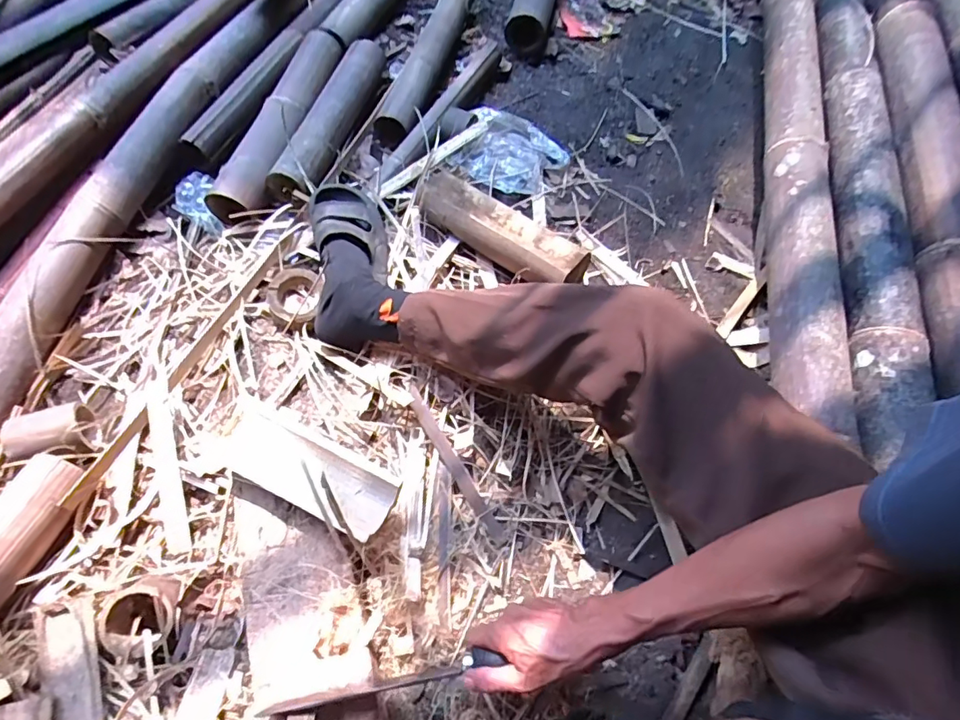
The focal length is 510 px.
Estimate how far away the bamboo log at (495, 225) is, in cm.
80.7
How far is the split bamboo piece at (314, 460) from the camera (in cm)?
60.3
